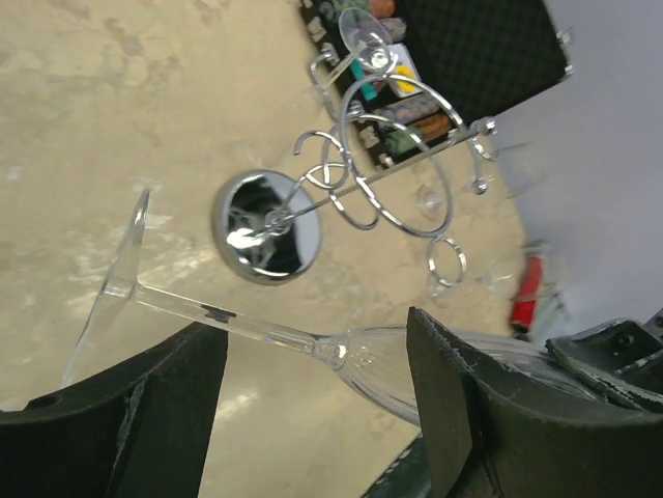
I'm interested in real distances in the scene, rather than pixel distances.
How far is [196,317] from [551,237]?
0.811 meters

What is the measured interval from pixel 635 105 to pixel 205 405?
0.899 metres

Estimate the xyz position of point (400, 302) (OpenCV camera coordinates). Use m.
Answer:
(0.096, 0.077, 0.625)

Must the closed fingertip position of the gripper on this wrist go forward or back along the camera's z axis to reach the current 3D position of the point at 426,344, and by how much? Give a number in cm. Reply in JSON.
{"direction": "back", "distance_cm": 3.6}

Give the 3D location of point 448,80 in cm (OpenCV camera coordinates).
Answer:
(20.4, -31.8, 74.4)

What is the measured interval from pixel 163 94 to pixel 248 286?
245 millimetres

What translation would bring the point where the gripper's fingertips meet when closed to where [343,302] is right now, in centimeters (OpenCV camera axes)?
(1.6, 4.5, 41.3)

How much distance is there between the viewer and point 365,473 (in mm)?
525

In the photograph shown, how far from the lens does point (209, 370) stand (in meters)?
0.121

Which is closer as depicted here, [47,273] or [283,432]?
[47,273]

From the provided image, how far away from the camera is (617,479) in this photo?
43 mm

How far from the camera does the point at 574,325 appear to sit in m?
0.950

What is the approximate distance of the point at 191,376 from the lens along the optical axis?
10.4 centimetres

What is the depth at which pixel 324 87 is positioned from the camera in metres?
0.616

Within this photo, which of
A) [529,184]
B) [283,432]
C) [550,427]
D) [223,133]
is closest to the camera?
[550,427]

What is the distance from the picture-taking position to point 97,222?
400 millimetres

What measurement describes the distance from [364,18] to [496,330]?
59.4 cm

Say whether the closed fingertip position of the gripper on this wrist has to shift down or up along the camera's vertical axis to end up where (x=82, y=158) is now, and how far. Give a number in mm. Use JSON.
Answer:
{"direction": "up", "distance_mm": 119}

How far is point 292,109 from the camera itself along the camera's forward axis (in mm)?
575

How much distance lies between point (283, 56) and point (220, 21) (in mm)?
96

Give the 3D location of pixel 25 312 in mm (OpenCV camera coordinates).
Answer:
(-276, 53, 352)

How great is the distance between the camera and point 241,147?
0.515 metres

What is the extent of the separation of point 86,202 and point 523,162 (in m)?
0.852

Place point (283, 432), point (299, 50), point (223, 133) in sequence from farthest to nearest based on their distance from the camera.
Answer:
point (299, 50)
point (223, 133)
point (283, 432)

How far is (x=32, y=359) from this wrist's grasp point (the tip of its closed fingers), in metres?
0.335

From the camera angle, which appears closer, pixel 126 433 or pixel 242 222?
pixel 126 433

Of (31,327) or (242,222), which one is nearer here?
(31,327)
